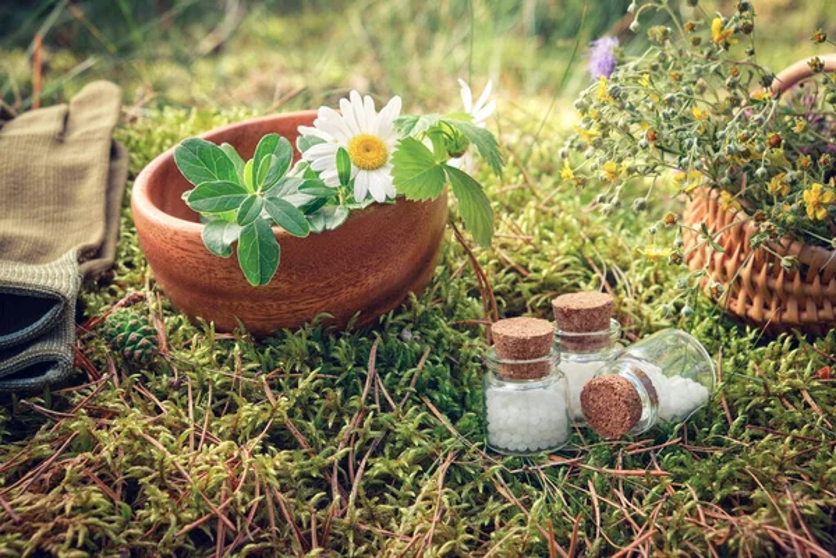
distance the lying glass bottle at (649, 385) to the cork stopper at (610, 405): 0.015 meters.
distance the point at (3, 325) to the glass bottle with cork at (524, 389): 0.170 meters.
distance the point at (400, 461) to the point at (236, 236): 0.086 meters.
